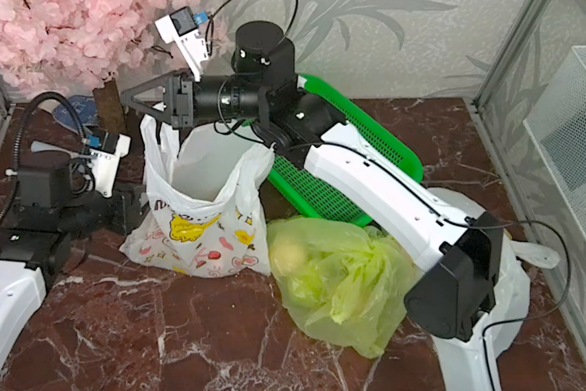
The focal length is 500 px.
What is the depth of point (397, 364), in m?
0.846
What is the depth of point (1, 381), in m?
0.828
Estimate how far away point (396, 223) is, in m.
0.540
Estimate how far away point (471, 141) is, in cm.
116.2
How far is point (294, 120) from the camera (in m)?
0.589
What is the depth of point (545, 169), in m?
0.854
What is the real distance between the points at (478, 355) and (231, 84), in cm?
42.9
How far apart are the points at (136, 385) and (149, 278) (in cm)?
18.5
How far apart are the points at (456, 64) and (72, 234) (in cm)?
97.9
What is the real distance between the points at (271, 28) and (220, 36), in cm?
28.4
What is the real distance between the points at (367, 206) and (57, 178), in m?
0.374
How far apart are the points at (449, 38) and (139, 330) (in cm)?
90.9
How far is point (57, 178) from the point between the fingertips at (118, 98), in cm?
12.7
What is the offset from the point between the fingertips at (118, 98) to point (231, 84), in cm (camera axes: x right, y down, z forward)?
14.8, -1.6, -2.6
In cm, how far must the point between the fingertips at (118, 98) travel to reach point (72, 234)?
18.9
